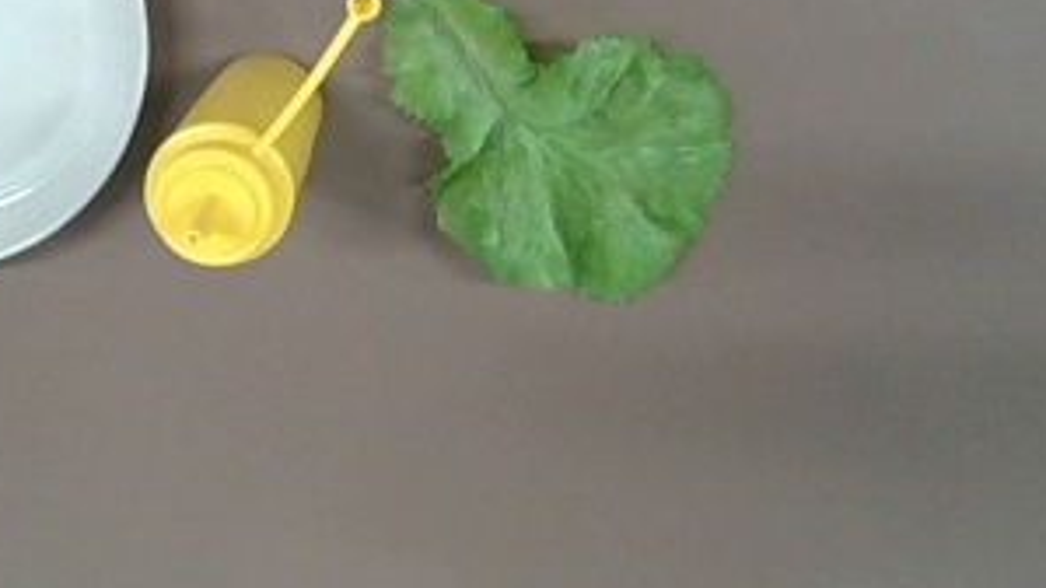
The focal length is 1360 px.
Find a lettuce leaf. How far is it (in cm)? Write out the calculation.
Position in the image: (585, 173)
Edges: (393, 79), (704, 214)
Size in the image = sqrt((704 - 393)^2 + (214 - 79)^2) = 339 px
Real size: about 13.9 cm
Depth = focal length * real size / size in the image = 1360 * 13.9 / 339 = 55.8 cm
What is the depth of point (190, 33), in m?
0.557
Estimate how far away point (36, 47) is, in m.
0.555
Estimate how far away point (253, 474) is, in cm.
60.4
